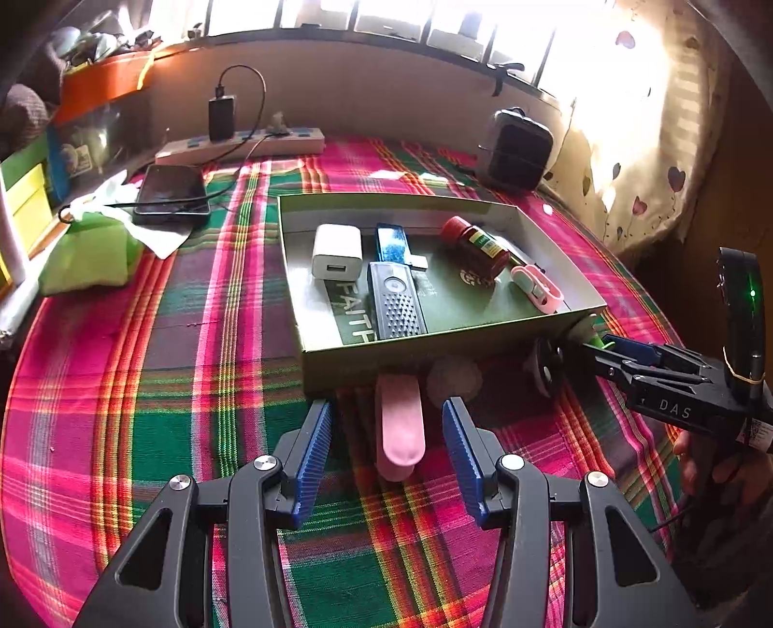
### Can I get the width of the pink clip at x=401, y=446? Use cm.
2.0 cm

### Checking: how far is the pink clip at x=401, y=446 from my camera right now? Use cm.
11.5 cm

